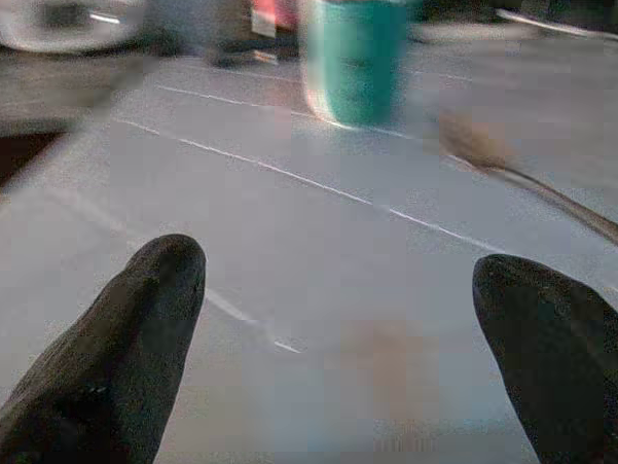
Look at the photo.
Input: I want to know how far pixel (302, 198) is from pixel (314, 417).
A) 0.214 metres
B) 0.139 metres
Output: B
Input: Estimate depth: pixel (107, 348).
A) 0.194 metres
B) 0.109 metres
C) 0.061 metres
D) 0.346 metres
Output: C
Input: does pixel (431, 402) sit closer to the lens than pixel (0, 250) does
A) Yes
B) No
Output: A
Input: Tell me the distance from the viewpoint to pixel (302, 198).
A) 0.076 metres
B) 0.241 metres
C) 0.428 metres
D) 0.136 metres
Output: B
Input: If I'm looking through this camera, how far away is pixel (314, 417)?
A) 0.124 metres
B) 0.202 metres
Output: A
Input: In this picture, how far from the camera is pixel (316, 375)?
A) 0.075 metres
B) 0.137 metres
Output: B
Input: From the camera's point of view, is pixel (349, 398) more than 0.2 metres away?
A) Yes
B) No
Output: B
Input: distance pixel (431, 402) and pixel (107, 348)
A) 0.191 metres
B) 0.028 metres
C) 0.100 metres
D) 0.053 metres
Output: C
